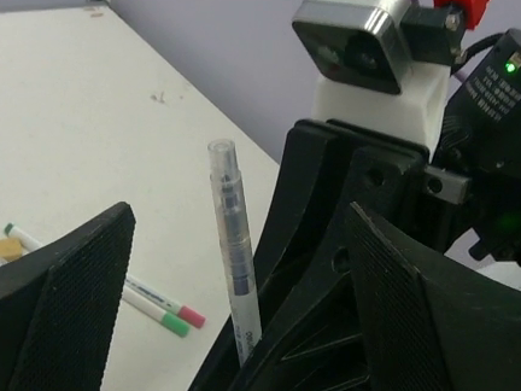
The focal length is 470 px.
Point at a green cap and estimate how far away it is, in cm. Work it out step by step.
Pixel: (171, 321)
Edges: (163, 316), (187, 332)
Apparent span = √((187 − 163)² + (332 − 316)²) = 29 px
Physical span ≈ 3.1 cm
Depth = focal length × physical span / apparent span = 470 × 3.1 / 29 = 50.2 cm
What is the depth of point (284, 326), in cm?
17.1
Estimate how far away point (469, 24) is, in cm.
17.1
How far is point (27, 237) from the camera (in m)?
0.488
